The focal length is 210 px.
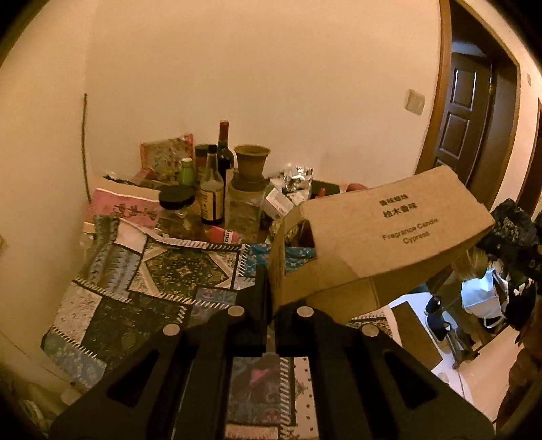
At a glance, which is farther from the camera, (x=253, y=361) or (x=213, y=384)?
(x=253, y=361)

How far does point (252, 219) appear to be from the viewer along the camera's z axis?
50.2cm

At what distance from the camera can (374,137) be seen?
0.648m

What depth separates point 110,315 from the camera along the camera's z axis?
0.289 m

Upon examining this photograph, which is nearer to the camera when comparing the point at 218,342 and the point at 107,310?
the point at 218,342

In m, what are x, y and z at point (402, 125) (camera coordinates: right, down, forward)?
(0.494, -0.350, 0.612)

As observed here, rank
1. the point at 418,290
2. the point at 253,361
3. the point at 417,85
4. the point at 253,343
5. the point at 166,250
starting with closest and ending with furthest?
the point at 253,343 < the point at 253,361 < the point at 166,250 < the point at 417,85 < the point at 418,290

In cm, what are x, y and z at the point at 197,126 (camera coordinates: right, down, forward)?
(-24.6, -30.8, 62.5)

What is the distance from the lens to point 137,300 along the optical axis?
33.9 centimetres

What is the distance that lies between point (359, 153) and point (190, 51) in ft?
2.251

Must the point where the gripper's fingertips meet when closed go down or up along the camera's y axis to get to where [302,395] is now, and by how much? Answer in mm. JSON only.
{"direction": "down", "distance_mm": 246}

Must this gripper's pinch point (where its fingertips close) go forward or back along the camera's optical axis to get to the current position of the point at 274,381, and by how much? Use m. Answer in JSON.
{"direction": "forward", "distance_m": 0.127}

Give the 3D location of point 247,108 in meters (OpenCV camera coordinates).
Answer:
(-0.077, -0.351, 0.599)

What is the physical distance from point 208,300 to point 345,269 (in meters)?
0.372

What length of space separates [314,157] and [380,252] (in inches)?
26.65

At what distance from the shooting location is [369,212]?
0.278 feet

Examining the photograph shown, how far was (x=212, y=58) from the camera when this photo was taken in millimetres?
494

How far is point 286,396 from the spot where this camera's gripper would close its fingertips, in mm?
267

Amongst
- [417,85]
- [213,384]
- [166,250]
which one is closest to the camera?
[213,384]

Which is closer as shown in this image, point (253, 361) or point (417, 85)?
point (253, 361)

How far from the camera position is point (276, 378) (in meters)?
0.263

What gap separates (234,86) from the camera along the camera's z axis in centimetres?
55.5

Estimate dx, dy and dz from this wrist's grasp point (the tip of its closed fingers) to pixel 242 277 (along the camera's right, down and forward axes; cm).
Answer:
(-6.3, 9.5, 30.8)

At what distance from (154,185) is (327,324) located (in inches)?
24.20

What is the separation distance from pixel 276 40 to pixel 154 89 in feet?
1.419

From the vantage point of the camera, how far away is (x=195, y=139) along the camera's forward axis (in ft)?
2.134

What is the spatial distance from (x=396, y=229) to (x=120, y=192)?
632 mm
